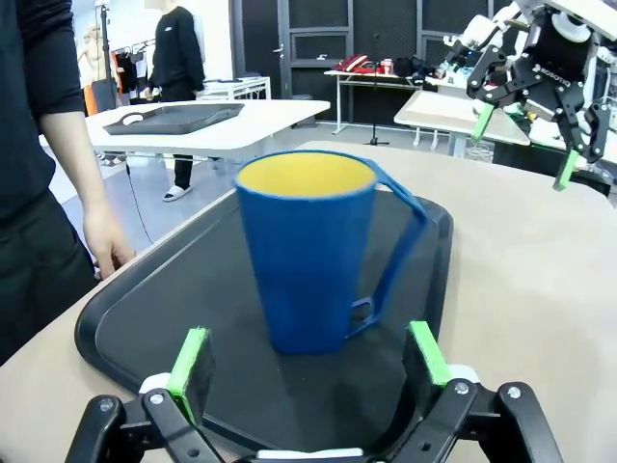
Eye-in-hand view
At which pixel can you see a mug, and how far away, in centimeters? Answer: column 309, row 253, 17.1 cm
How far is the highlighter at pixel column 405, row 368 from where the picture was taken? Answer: No highlighter in view, so I can't say.
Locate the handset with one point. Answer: I can't spot any handset.
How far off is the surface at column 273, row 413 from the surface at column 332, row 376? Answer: roughly 4.5 cm
